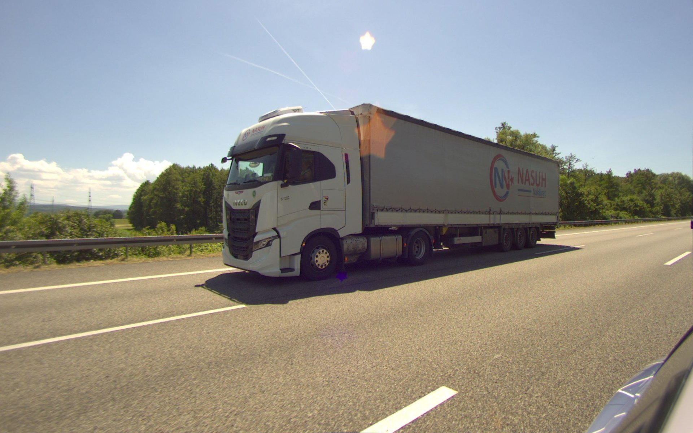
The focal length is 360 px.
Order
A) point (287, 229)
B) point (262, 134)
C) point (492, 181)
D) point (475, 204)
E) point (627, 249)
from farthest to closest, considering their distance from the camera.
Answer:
point (627, 249) → point (492, 181) → point (475, 204) → point (262, 134) → point (287, 229)

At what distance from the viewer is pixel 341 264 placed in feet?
27.9

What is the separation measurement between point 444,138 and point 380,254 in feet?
14.1

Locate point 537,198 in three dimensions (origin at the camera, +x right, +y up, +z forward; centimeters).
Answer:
(862, 57, 1580)

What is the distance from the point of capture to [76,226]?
1281 centimetres

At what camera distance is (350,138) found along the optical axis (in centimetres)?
866

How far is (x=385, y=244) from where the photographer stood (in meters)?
9.46

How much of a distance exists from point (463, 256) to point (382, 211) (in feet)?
14.4

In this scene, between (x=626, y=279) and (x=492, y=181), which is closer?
(x=626, y=279)

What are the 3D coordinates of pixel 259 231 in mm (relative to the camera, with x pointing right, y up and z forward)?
(-1960, -428, 8523)

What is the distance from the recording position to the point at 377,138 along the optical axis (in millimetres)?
9309

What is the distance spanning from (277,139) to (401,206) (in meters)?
3.78

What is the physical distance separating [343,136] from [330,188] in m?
1.29

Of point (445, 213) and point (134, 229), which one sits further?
point (134, 229)

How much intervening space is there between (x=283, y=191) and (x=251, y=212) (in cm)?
148

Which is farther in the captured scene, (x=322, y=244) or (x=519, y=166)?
(x=519, y=166)

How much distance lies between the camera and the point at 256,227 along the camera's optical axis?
8663mm

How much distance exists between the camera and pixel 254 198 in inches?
342

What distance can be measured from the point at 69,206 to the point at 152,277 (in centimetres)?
830

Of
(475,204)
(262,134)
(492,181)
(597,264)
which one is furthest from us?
(492,181)

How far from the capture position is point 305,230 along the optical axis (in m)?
7.77

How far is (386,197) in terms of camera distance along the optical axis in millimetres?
9376

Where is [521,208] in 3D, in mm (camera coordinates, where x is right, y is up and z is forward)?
(7375, 139, 14731)
